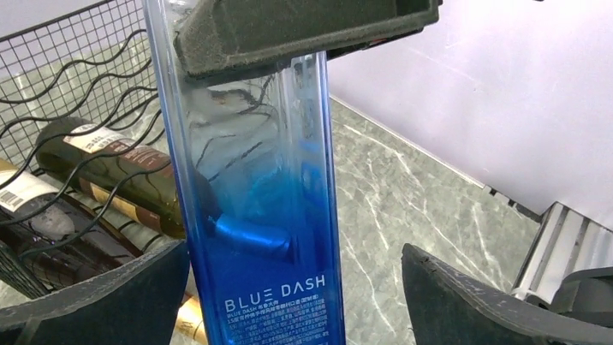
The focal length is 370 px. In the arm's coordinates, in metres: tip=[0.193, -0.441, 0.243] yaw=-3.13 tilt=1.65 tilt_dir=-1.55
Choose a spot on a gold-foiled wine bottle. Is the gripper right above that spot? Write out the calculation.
Gold-foiled wine bottle: at (101, 250)
Spot straight below the gripper: (295, 251)
Error right in the image ≈ -0.144 m
Error up in the image ≈ 0.095 m
Image right, in the arm's axes = (cos(yaw), sin(yaw)) = (cos(-3.13), sin(-3.13)) = (-1.000, -0.012)
Image up, in the arm's axes = (-sin(yaw), cos(yaw)) = (0.012, -1.000)
Move = error right · image right + error up · image up = -0.144 · (-1.000, -0.012) + 0.095 · (0.012, -1.000) = (0.145, -0.093) m
Goal = tip + move = (0.193, -0.441) + (0.145, -0.093) = (0.338, -0.534) m
Distance to move = √(0.145² + (-0.093)²) = 0.172 m
Lined up (within 0.02 m)? 0.172 ≥ 0.02, so no
